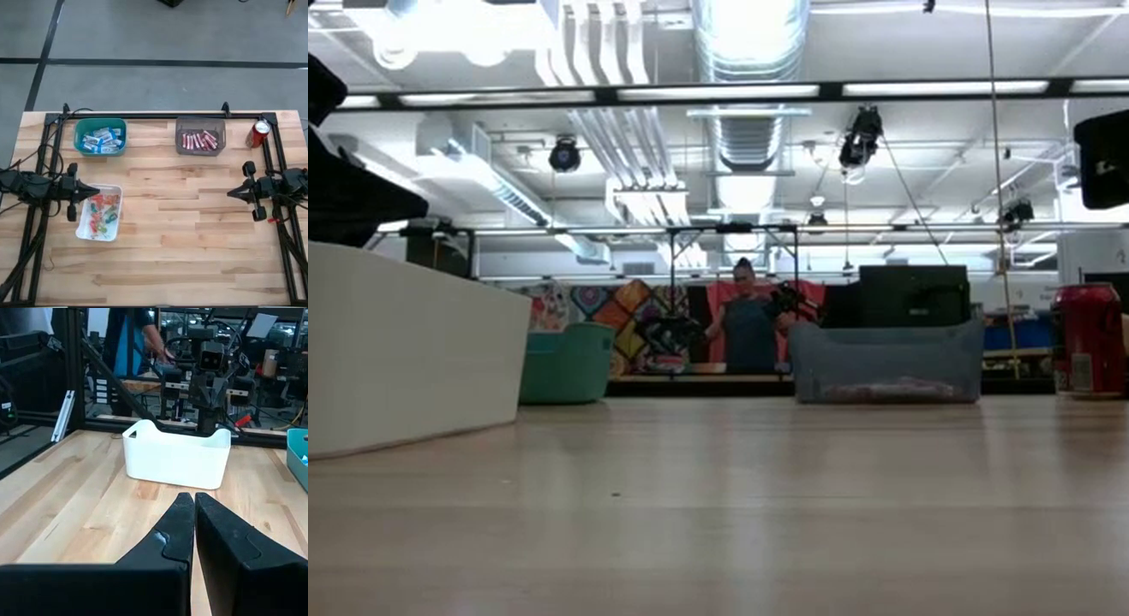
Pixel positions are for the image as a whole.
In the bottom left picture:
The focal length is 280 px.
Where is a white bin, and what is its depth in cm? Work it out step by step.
Position in the image: (176, 462)
Endpoints: (123, 448), (227, 460)
Apparent size = sqrt((227 - 123)**2 + (460 - 448)**2) = 105 px
Physical size ~ 18.2 cm
Distance = focal length * physical size / apparent size = 280 * 18.2 / 105 = 48.5 cm
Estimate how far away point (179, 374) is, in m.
0.565
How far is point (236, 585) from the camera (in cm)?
6.4
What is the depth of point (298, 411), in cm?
365.3
